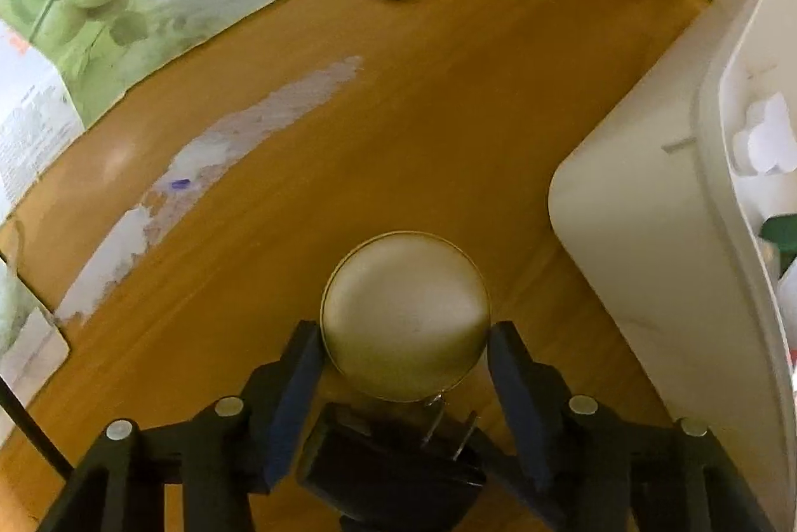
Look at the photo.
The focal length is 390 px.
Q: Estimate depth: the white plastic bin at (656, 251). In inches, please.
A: 3.4 in
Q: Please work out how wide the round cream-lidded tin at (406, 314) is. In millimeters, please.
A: 52 mm
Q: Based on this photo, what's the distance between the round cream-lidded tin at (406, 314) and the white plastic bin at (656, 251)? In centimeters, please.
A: 7.2 cm
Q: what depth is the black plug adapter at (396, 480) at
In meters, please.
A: 0.099 m
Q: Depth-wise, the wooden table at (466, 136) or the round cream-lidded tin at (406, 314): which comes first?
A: The round cream-lidded tin
